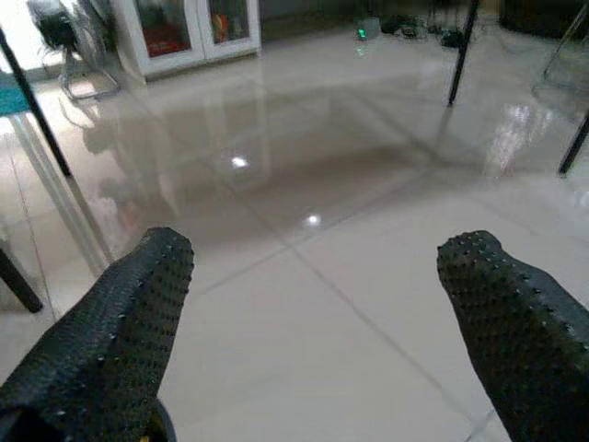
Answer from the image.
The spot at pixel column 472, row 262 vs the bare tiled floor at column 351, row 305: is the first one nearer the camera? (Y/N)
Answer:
Y
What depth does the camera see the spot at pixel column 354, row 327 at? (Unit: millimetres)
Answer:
768 millimetres
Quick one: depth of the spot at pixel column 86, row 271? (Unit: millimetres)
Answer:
893 millimetres
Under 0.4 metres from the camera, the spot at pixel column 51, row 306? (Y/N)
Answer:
N
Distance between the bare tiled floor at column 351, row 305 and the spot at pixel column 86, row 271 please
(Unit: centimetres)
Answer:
62.9 centimetres
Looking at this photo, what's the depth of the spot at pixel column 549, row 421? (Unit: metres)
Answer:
0.062 metres
